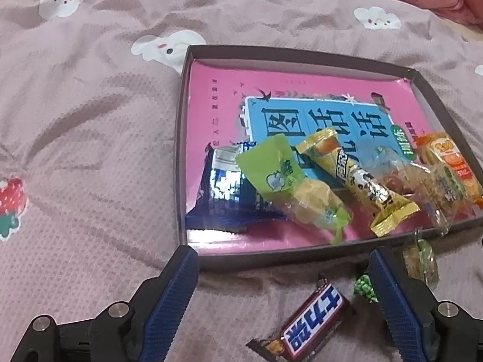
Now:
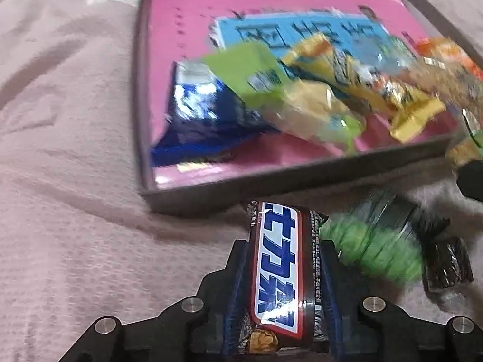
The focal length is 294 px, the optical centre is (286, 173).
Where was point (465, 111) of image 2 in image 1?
[438, 211]
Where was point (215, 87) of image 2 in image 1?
[241, 176]
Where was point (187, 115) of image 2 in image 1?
[217, 195]
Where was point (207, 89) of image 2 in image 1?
[234, 177]
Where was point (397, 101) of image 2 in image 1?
[380, 203]
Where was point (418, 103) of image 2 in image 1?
[397, 205]
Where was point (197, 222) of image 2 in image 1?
[216, 277]
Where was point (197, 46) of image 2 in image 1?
[227, 124]
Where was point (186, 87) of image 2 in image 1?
[218, 172]
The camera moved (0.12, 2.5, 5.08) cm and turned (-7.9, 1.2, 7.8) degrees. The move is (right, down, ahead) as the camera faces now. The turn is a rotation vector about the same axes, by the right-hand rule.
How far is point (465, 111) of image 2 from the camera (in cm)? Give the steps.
Match in image 1: (438, 211)
Lens distortion: too large to triangulate
Depth: about 16.2 cm
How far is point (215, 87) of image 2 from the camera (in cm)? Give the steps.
Match in image 1: (241, 176)
Lens distortion: too large to triangulate
Depth: about 15.0 cm
